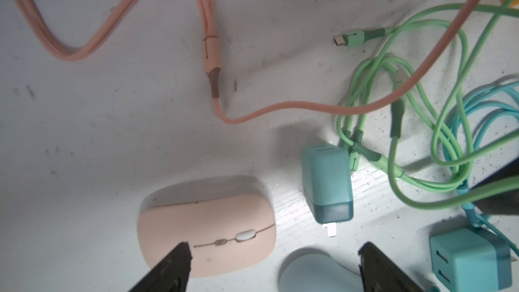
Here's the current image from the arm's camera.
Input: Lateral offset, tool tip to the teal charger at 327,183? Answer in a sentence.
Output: To line the gripper up with the teal charger at 327,183, it needs to move 35 mm right.
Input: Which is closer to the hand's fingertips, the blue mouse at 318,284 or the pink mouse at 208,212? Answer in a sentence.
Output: The jaws are nearer to one of the blue mouse at 318,284 and the pink mouse at 208,212, namely the pink mouse.
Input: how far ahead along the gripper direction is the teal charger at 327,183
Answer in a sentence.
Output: The forward distance from the fingertips along the tool axis to the teal charger at 327,183 is 38 mm.
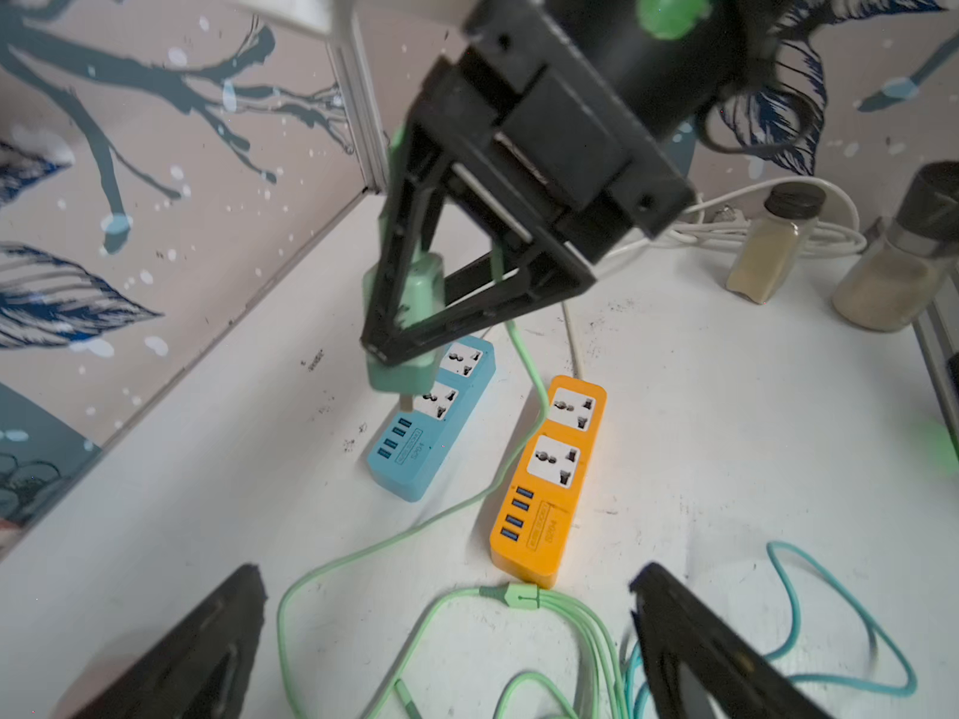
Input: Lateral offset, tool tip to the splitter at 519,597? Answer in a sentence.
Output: To line the gripper up with the splitter at 519,597, it needs to move 50 mm right.
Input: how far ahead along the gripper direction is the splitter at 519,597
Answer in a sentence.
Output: The forward distance from the fingertips along the tool axis to the splitter at 519,597 is 114 mm.
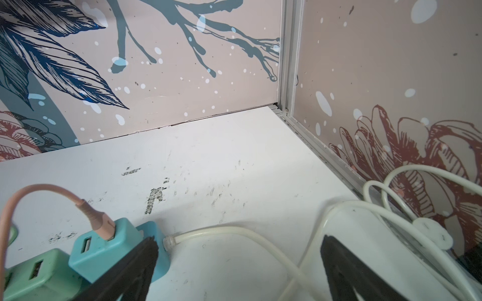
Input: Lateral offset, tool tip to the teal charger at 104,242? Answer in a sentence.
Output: To line the gripper up with the teal charger at 104,242, it needs to move 110 mm left.
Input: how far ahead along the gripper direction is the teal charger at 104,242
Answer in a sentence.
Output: The forward distance from the fingertips along the tool axis to the teal charger at 104,242 is 26 mm.
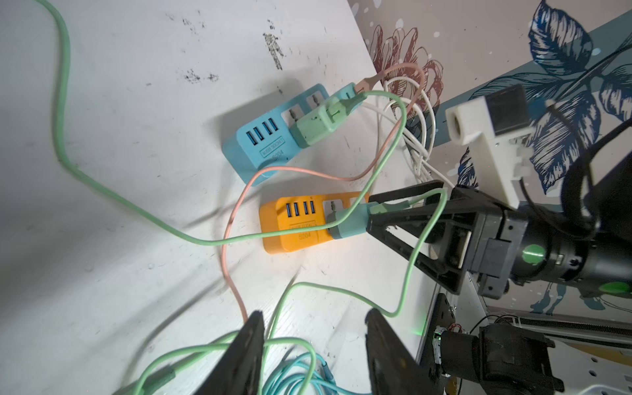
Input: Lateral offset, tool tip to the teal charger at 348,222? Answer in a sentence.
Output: To line the gripper up with the teal charger at 348,222, it needs to move 34 mm right.
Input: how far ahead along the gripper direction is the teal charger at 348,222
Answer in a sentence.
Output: The forward distance from the fingertips along the tool axis to the teal charger at 348,222 is 122 mm.
